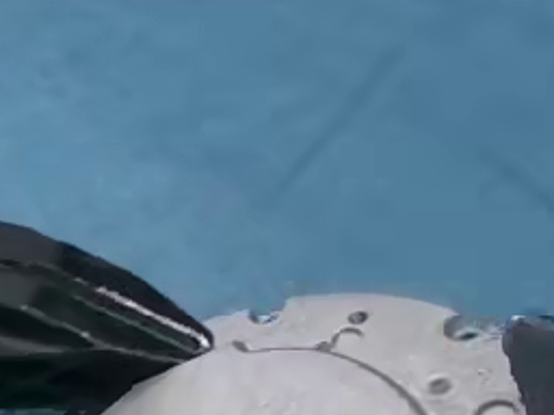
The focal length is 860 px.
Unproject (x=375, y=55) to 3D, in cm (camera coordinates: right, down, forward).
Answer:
(2.6, -4.2, 25.0)

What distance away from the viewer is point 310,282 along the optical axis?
7.59 inches

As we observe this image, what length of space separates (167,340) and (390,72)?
136 mm

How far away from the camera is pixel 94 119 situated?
0.258m

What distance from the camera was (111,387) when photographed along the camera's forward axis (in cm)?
12.8

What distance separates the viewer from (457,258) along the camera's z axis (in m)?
0.190

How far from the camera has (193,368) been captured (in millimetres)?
124

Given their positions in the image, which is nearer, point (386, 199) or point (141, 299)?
point (141, 299)

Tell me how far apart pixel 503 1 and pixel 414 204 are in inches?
3.28

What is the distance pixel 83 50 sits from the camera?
0.290 m

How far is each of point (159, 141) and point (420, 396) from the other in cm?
14.4

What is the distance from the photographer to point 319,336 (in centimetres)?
12.9

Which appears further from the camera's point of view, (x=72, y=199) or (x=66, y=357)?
(x=72, y=199)

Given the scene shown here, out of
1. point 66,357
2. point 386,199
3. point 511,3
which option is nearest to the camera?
point 66,357

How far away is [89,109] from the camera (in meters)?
0.262

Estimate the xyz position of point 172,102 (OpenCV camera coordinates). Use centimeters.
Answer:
(-3.2, -3.1, 25.5)

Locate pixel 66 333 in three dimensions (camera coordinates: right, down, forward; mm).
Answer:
(-32, 19, 124)

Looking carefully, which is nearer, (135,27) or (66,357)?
(66,357)

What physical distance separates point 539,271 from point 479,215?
20 mm

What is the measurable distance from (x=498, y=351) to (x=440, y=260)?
0.072m

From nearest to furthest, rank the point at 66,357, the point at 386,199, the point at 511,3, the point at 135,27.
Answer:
the point at 66,357
the point at 386,199
the point at 511,3
the point at 135,27

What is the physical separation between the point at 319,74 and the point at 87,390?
0.472 ft

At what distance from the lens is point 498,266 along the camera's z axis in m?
0.186
